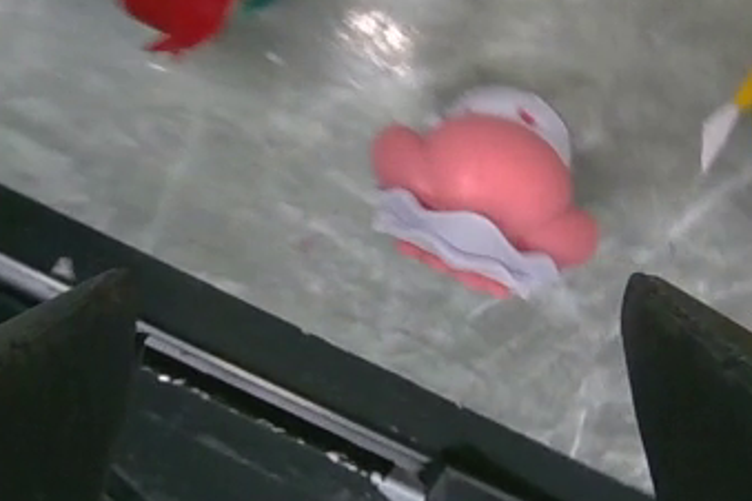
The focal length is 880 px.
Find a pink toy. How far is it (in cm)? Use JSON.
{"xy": [478, 191], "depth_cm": 19.8}
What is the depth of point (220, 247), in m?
0.283
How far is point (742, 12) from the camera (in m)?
0.225
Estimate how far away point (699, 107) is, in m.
0.235
